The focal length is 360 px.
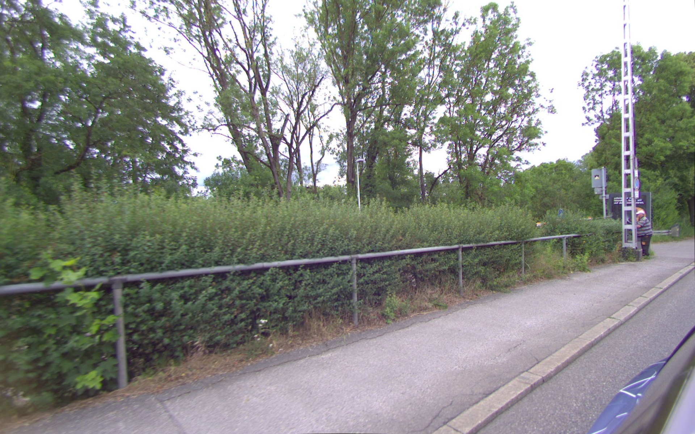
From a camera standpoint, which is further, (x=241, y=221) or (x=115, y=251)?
(x=241, y=221)

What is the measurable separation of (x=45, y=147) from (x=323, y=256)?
1751 cm

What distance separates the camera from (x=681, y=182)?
27.3 metres

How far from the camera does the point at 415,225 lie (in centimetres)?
582

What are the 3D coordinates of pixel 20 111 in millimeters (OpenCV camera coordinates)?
(-14586, -4436, 16281)

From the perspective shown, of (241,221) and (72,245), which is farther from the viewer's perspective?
(241,221)

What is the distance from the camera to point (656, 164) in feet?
95.6

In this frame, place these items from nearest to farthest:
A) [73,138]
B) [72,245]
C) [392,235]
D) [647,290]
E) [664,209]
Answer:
[72,245] < [392,235] < [647,290] < [73,138] < [664,209]

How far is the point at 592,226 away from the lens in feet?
34.7

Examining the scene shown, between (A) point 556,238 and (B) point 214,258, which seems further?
(A) point 556,238

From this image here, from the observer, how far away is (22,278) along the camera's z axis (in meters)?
2.60

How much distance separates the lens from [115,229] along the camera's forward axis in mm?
3030

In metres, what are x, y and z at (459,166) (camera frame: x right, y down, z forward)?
(9.60, -3.70, 29.68)

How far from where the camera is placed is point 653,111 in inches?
1084

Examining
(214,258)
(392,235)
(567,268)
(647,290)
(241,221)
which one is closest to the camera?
(214,258)

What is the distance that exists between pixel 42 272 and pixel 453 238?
5.30 m

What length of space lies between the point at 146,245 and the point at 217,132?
1686 centimetres

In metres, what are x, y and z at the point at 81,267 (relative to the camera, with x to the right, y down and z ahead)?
(-2.01, 0.41, 2.77)

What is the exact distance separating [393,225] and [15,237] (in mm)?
4247

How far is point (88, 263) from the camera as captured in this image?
113 inches

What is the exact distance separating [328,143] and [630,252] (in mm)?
29651

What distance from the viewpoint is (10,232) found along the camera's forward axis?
2.72 meters

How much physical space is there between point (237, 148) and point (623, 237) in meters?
18.9
